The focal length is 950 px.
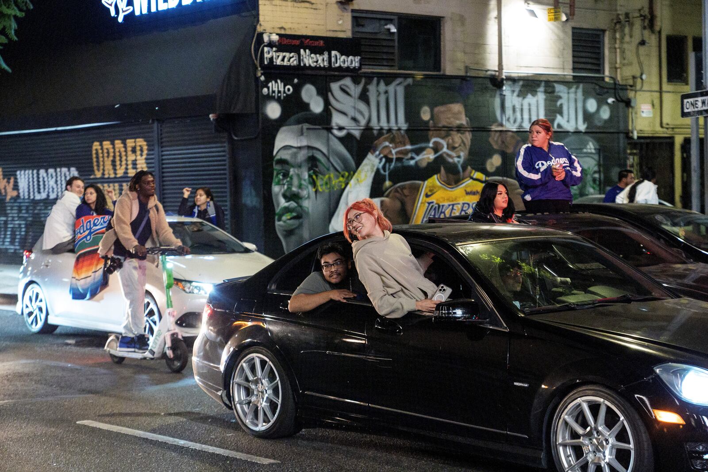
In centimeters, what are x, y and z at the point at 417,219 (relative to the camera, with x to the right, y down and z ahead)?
(122, -32, 1836)

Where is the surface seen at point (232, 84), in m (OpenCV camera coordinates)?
(-2.10, -2.64, 16.44)

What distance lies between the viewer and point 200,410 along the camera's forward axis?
754 cm

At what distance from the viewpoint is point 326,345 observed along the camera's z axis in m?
5.97

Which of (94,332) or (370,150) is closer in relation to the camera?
(94,332)

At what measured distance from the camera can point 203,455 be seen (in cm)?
610

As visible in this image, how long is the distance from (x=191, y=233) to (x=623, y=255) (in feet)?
17.2

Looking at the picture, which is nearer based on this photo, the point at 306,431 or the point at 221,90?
the point at 306,431

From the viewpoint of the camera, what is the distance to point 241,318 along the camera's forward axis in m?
6.61

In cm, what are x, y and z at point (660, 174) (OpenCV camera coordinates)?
(700, -141, 2156)

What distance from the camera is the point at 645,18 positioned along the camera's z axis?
2086cm

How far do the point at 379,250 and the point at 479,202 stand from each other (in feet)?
9.21

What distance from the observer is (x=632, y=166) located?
68.9ft

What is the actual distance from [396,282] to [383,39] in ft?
42.2

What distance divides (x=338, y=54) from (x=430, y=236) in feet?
38.5

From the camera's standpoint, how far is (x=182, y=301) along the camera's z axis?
9.95 meters

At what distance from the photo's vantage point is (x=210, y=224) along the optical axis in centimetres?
1188

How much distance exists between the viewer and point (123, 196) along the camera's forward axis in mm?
9570

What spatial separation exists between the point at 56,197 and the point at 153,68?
4899 mm

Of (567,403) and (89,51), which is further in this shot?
(89,51)

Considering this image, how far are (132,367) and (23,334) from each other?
10.2ft

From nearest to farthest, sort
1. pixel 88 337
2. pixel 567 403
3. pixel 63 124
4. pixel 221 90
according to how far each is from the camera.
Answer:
pixel 567 403 → pixel 88 337 → pixel 221 90 → pixel 63 124

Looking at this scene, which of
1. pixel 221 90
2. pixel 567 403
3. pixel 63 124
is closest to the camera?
pixel 567 403
